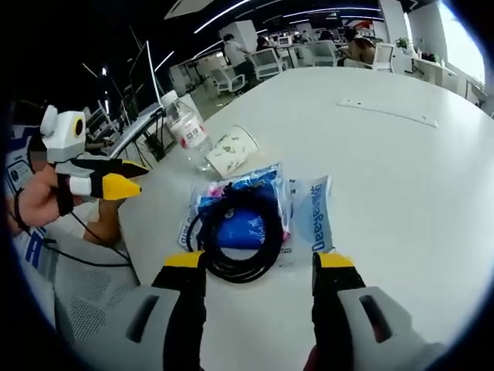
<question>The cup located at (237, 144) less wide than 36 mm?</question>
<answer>no</answer>
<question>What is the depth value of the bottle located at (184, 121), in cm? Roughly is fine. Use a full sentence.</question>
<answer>The bottle located at (184, 121) is at a depth of 25 cm.</answer>
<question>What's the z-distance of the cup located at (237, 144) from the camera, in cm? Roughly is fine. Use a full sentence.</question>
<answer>The camera sees the cup located at (237, 144) at a depth of 26 cm.</answer>
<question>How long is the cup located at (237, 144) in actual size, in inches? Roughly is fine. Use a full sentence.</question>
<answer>The physical length of the cup located at (237, 144) comes to roughly 3 in.</answer>
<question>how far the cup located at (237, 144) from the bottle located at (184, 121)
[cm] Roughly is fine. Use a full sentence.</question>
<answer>Measured point to point, the cup located at (237, 144) and the bottle located at (184, 121) are 11 cm apart.</answer>
